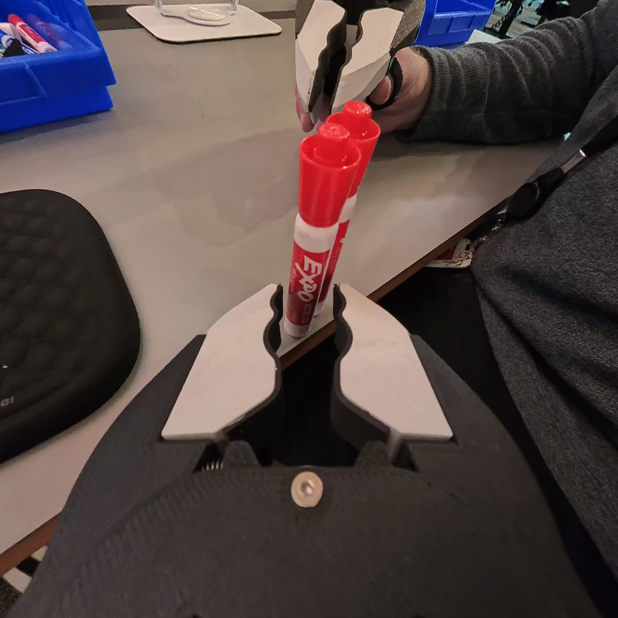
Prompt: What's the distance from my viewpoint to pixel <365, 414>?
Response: 66 millimetres.

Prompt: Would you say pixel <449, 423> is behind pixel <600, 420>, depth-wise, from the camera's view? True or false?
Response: False.

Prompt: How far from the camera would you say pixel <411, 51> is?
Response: 254 millimetres.

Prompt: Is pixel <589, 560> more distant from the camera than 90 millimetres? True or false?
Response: True.

